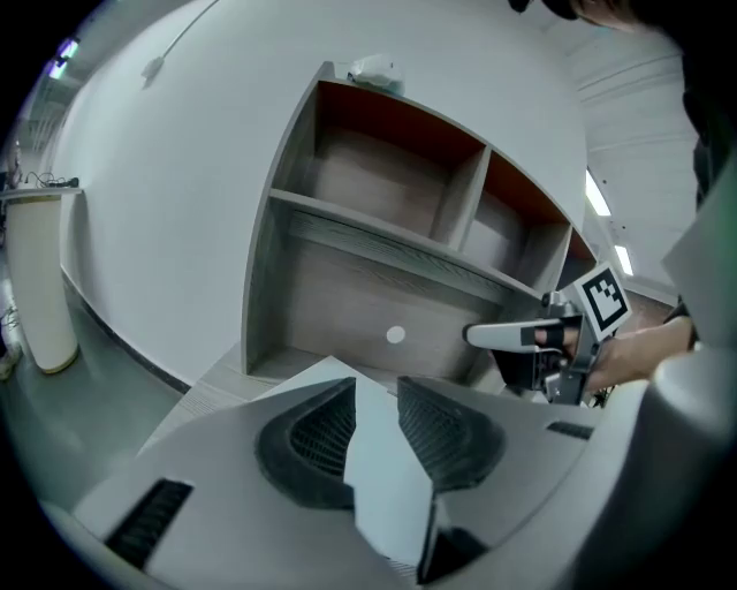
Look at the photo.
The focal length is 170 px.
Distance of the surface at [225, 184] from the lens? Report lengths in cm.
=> 30.8 centimetres
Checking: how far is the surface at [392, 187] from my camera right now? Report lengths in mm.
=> 346 millimetres
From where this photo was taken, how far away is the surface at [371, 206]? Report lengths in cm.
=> 35.5 centimetres
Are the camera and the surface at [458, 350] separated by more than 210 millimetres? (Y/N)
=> Y
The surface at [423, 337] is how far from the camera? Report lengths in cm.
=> 45.8 centimetres
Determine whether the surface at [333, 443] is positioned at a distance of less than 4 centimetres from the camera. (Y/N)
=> N
